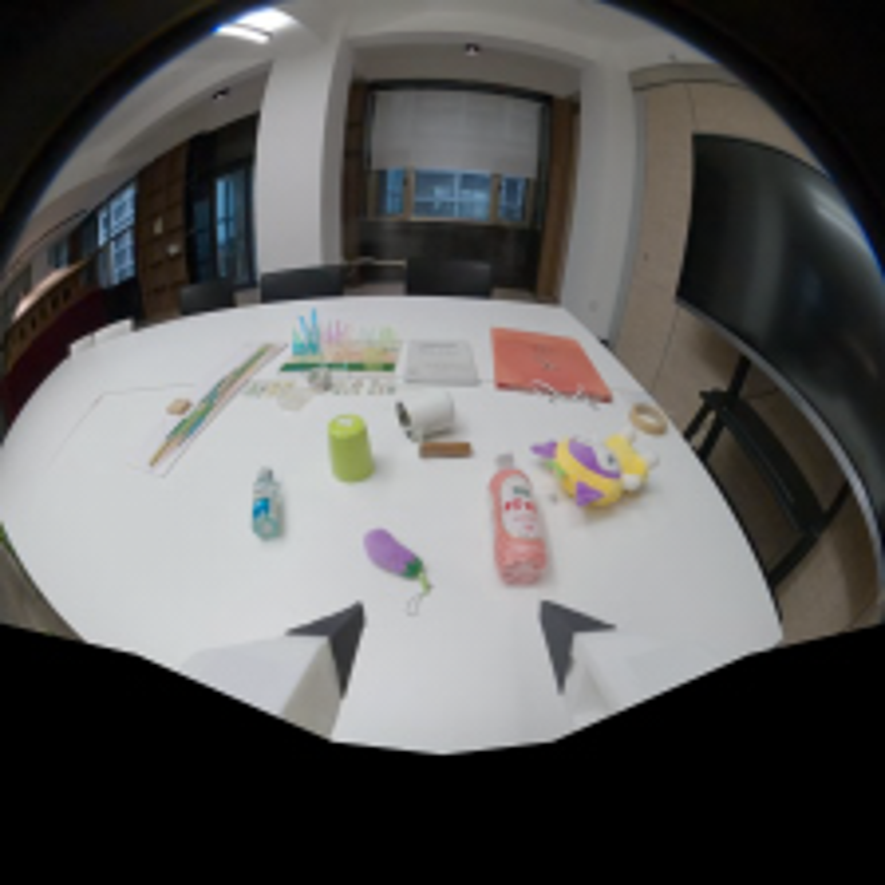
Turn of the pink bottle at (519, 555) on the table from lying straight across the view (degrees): 89 deg
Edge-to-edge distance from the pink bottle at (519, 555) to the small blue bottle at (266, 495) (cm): 29.0 cm
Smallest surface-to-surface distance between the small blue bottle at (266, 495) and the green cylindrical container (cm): 9.2 cm
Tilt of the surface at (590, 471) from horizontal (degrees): 39 deg
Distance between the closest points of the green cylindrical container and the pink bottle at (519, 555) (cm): 18.8 cm
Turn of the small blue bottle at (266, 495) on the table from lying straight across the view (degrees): 70 deg
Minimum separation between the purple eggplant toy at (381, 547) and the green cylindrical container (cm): 12.3 cm
